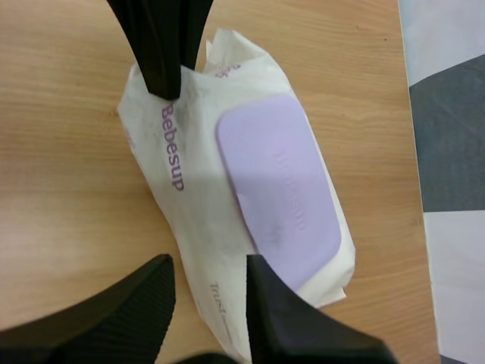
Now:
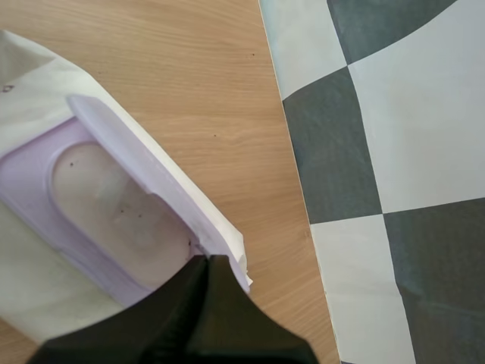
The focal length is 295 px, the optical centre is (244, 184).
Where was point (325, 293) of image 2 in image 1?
[431, 283]
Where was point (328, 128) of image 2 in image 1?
[460, 116]
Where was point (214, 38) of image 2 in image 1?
[351, 23]
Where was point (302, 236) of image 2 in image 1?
[414, 223]
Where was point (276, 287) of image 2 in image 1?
[383, 264]
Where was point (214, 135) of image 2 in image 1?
[342, 113]
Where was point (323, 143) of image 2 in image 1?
[451, 131]
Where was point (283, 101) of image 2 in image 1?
[409, 88]
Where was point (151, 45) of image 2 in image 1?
[296, 29]
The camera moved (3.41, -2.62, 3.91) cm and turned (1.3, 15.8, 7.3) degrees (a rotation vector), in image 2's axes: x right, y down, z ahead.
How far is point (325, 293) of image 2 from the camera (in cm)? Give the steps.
Same point in image 1: (431, 283)
Lens distortion: small
Without the rotation = (431, 283) rotated by (-1.3, -15.8, -7.3) degrees = (342, 261)
Parallax in y = 261 - 293 = -32 px
Pixels from centre = 261 - 184 = 77 px
Depth = (focal length * move down - pixels from centre * move ahead) / parallax = (295 * (-2.62) - 77 * 3.91) / (-32) = (-772.9 - 301.07) / (-32) = -1073.97 / (-32) = 33.6 cm
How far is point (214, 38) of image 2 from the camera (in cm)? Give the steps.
Same point in image 1: (351, 23)
Lens distortion: small
Without the rotation = (351, 23) rotated by (-1.3, -15.8, -7.3) degrees = (246, 33)
Parallax in x = 246 - 214 = 32 px
Pixels from centre = 246 - 244 = 2 px
Depth = (focal length * move right - pixels from centre * move ahead) / parallax = (295 * 3.41 - 2 * 3.91) / 32 = (1005.95 - 7.82) / 32 = 998.13 / 32 = 31.2 cm
